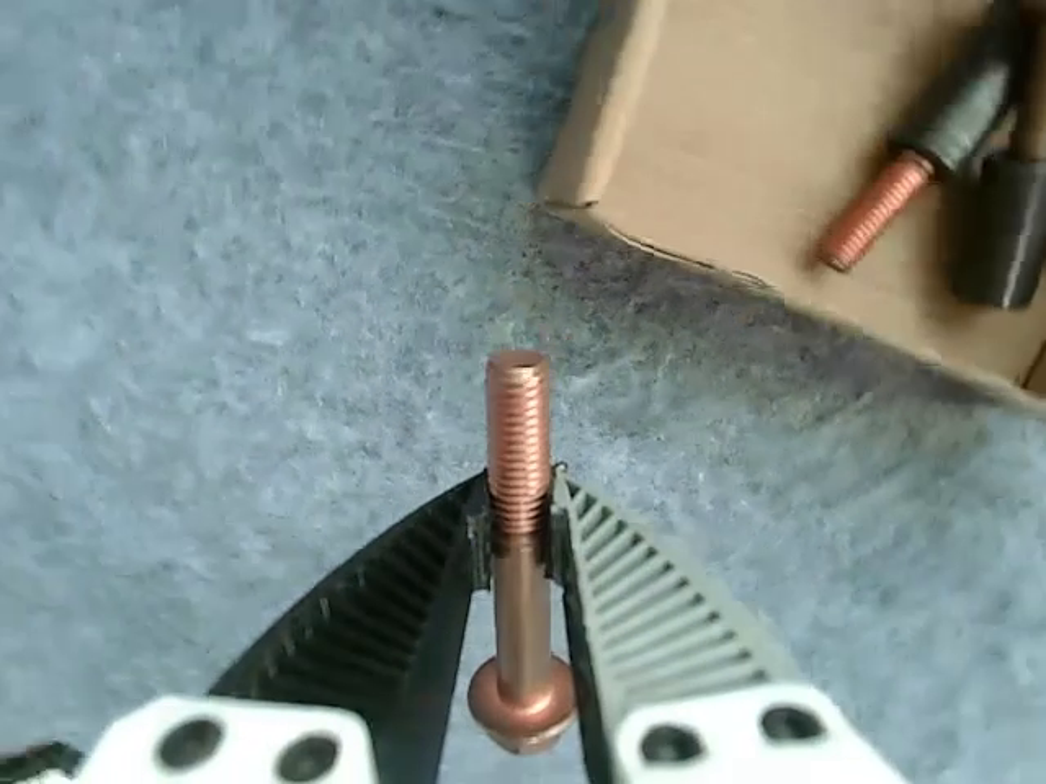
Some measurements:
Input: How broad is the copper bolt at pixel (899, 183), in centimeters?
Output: 1.0 cm
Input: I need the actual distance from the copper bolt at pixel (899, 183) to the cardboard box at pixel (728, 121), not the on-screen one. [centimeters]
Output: 4.9 cm
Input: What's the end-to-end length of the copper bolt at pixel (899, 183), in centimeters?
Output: 3.7 cm
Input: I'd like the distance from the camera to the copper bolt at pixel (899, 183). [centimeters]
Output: 19.1 cm
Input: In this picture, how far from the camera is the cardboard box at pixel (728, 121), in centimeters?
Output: 18.4 cm
